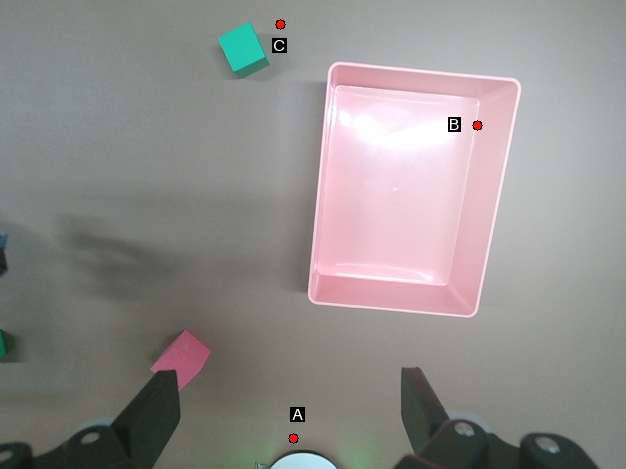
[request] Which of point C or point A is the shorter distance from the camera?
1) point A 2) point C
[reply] 2)
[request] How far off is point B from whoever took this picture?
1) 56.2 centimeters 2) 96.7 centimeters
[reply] 1)
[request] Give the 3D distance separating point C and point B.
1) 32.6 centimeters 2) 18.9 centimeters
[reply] 1)
